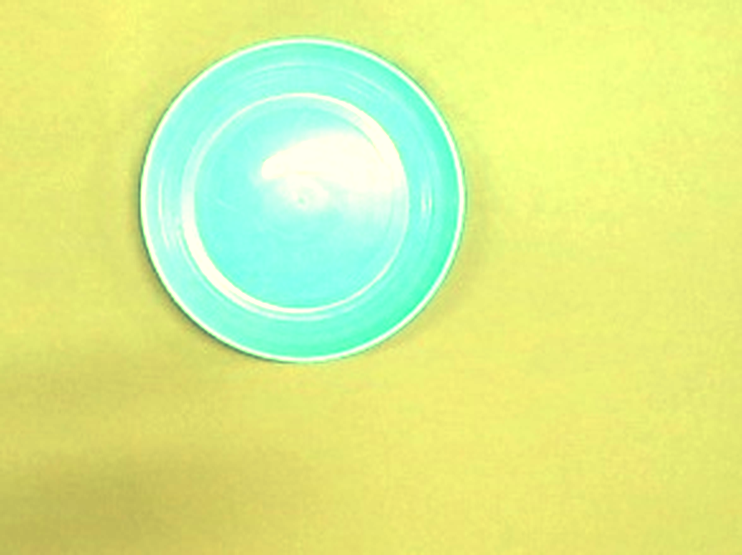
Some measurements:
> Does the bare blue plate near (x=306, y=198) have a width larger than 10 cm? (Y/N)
Y
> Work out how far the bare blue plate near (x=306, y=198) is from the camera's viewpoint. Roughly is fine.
62 cm
